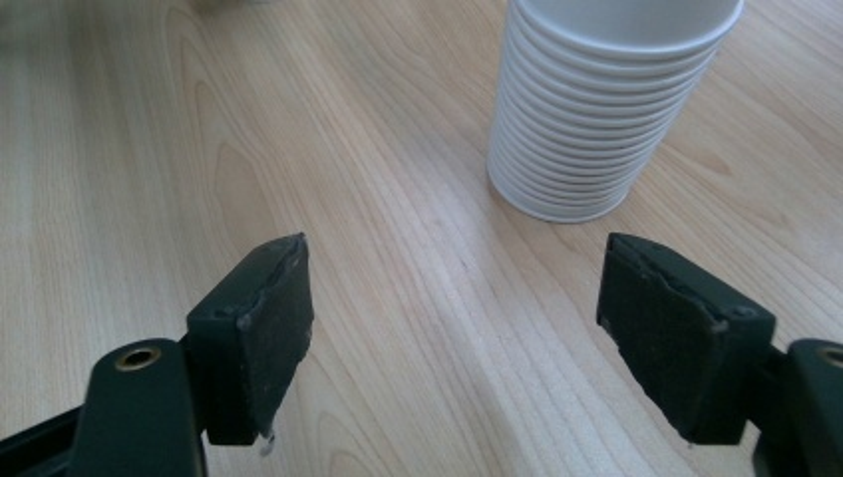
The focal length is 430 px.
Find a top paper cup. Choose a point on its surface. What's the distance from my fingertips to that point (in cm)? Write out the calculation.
Where the fingertips would meet: at (454, 263), depth ~ 11.2 cm
Top paper cup: at (613, 28), depth ~ 12.2 cm
Ahead = object depth - fingertip depth = 12.2 - 11.2 = 1.0 cm
Right of the fingertips ~ 4.6 cm
Down from the fingertips ~ -6.6 cm
Distance = sqrt(ahead**2 + right**2 + down**2) = sqrt(1.0**2 + 4.6**2 + (-6.6)**2) = 8.1 cm
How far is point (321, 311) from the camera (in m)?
0.190
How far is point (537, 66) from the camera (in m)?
0.143
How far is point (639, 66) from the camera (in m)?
0.129
